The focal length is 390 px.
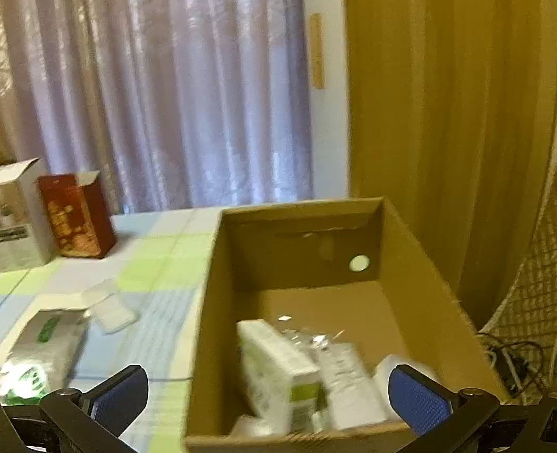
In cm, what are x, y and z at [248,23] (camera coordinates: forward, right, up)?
(139.2, -10.9, 79.6)

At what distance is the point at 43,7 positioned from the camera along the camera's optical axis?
124.6 centimetres

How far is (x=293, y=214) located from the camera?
0.498m

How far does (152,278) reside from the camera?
23.69 inches

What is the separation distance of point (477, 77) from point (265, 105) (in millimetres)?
968

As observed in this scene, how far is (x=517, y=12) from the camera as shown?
2.059 feet

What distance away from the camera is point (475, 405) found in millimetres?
76

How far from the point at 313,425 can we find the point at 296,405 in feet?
0.074

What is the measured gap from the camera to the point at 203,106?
155.0 centimetres

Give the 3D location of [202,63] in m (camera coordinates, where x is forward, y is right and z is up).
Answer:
(1.463, -0.295, 0.660)

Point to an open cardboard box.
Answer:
(208, 331)

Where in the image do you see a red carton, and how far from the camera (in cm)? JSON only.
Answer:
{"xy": [75, 216], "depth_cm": 62.4}

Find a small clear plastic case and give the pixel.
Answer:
[111,310]

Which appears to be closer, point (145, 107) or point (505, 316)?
point (505, 316)

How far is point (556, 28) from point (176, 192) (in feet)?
5.035

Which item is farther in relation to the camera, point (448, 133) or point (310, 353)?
point (448, 133)

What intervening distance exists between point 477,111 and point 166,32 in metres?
1.217

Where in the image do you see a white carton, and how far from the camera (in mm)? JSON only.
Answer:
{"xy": [4, 218], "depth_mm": 597}

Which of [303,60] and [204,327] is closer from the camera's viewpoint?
[204,327]

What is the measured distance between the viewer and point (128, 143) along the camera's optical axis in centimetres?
157.4

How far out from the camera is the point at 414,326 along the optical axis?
403 mm
